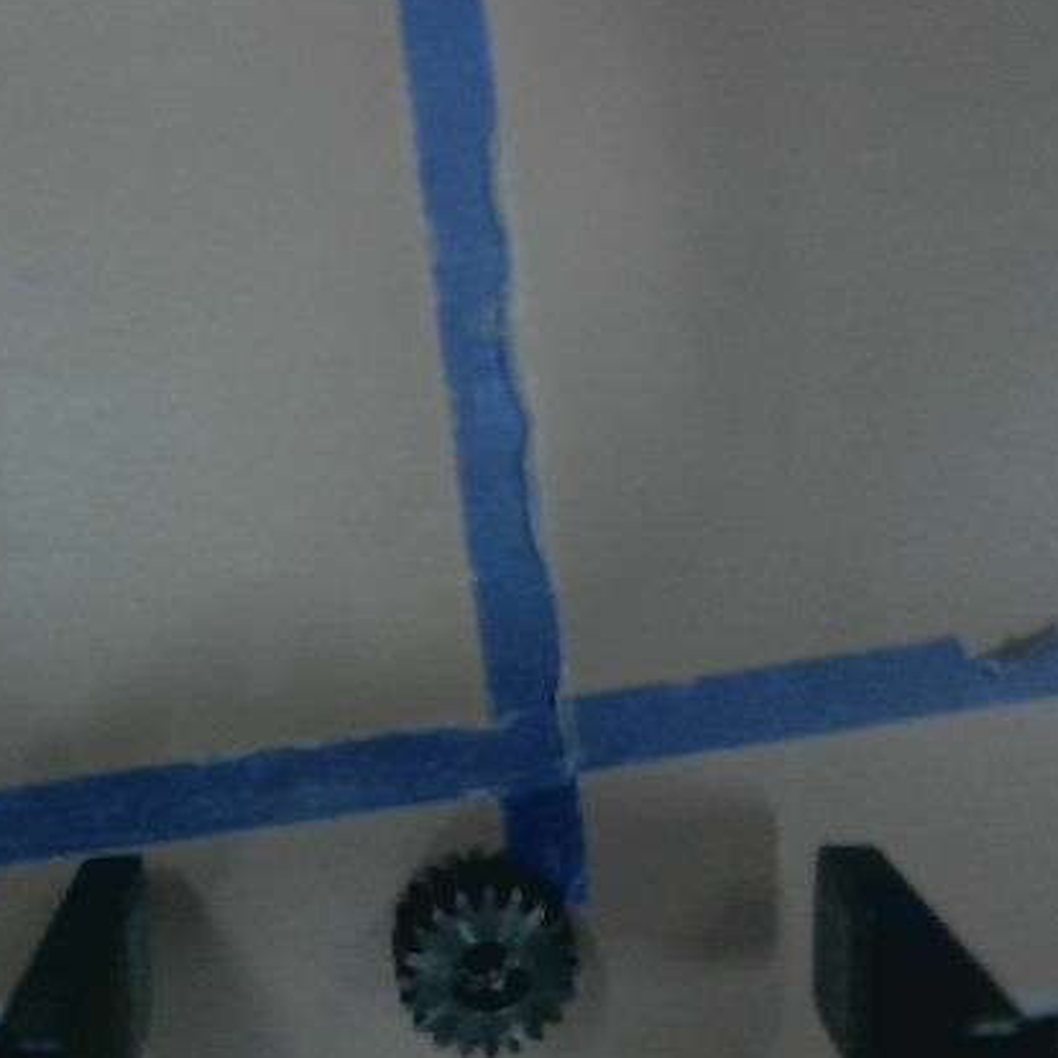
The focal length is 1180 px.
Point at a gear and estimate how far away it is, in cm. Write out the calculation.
Position in the image: (486, 959)
Edge pixels: (396, 973), (570, 934)
Apparent size = sqrt((570 - 396)^2 + (973 - 934)^2) = 178 px
Actual size ≈ 2.2 cm
Depth = focal length * actual size / apparent size = 1180 * 2.2 / 178 = 14.6 cm
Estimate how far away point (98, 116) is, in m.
0.14
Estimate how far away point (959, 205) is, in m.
0.14
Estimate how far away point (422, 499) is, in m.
0.14
